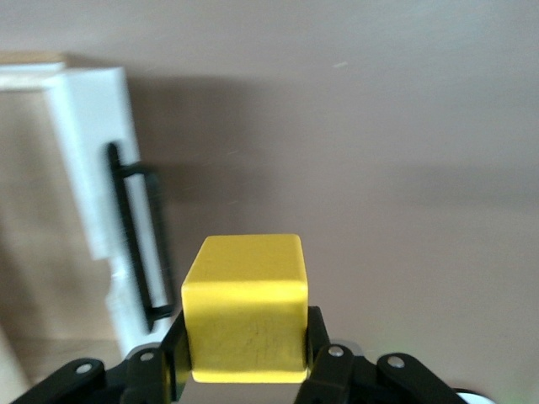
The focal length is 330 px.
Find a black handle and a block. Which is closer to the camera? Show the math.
Black handle: at (120, 172), depth ~ 26.9 cm
Block: at (244, 288), depth ~ 12.1 cm
Comparison: 12.1 < 26.9
Closer: block
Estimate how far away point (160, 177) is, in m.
0.44
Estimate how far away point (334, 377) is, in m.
0.10
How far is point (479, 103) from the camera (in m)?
0.36
